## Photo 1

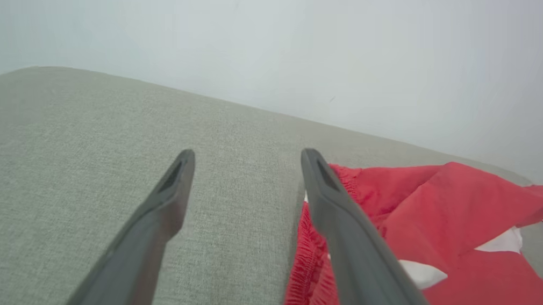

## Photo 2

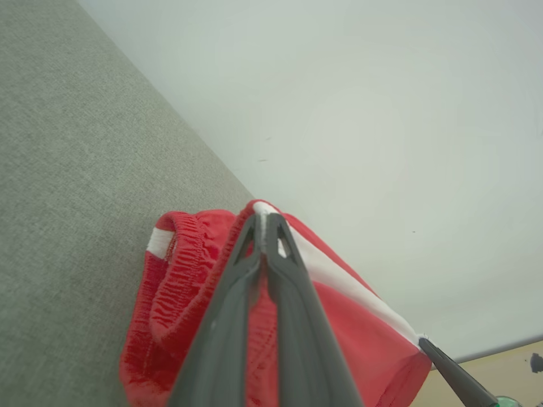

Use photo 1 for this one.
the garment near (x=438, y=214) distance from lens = 23.2 cm
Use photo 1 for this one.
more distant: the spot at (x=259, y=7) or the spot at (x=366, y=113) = the spot at (x=366, y=113)
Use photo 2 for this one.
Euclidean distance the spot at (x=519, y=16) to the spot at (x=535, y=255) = 61.8 cm
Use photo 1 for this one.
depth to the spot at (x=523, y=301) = 24.3 cm
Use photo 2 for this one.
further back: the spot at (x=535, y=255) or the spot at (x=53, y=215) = the spot at (x=535, y=255)
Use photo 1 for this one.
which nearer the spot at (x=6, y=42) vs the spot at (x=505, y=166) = the spot at (x=6, y=42)
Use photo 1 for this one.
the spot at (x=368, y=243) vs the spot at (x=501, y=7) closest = the spot at (x=368, y=243)
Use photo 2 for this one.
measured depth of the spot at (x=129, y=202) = 19.3 cm
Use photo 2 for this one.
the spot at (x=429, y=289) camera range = 80.2 cm
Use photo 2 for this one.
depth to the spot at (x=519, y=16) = 40.9 cm
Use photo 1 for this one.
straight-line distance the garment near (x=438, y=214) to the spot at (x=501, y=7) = 59.9 cm
